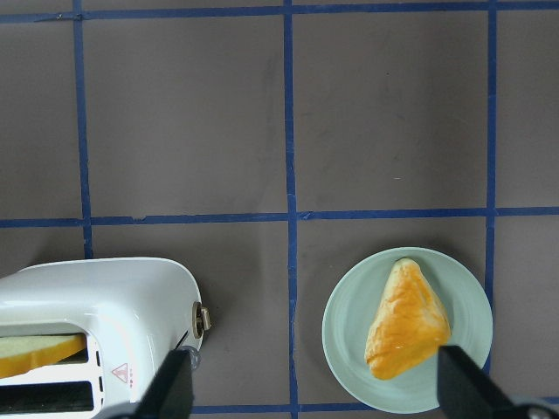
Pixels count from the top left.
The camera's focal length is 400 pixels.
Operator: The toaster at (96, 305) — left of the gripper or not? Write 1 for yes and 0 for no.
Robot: 1
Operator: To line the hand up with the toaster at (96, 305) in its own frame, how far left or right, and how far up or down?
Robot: left 16.4 centimetres, down 3.6 centimetres
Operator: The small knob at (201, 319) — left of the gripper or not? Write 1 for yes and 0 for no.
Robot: 1
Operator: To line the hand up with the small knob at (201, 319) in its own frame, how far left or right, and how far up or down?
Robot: left 10.2 centimetres, down 9.0 centimetres
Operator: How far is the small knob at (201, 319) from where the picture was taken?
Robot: 44.7 centimetres
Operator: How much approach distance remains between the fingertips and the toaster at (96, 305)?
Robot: 16.9 centimetres
